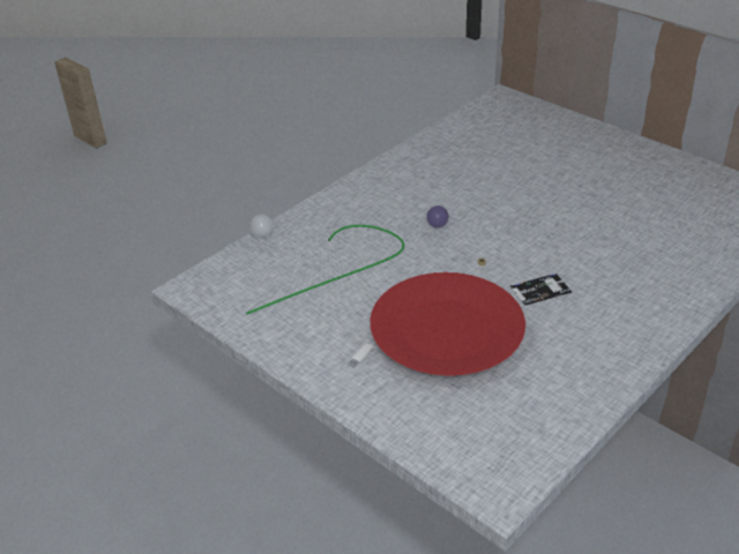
In the comparison between the card seen at (540,289) and the spot at (65,327), the closer to the camera is the card seen at (540,289).
The camera's distance to the spot at (516,311) comes out to 141 cm.
Relative to the camera, the ball seen at (261,225) sits at a depth of 159 cm.
